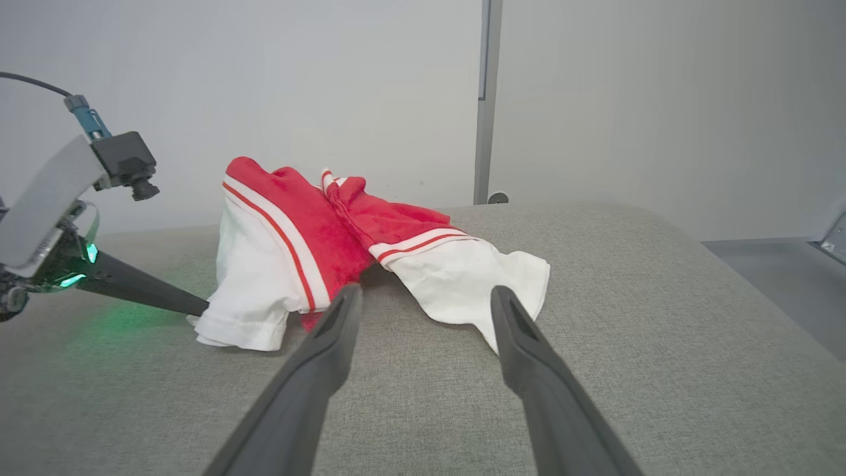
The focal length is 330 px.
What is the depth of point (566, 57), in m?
0.536
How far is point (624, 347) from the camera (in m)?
0.237
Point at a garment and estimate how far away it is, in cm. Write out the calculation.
Location: (292, 255)
Edge pixels: (265, 350), (307, 182)
Size in pixels = sqrt((307 - 265)^2 + (350 - 182)^2) = 173 px
True size: about 13.6 cm
Depth = focal length * true size / size in pixels = 330 * 13.6 / 173 = 25.9 cm
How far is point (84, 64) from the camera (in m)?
0.471
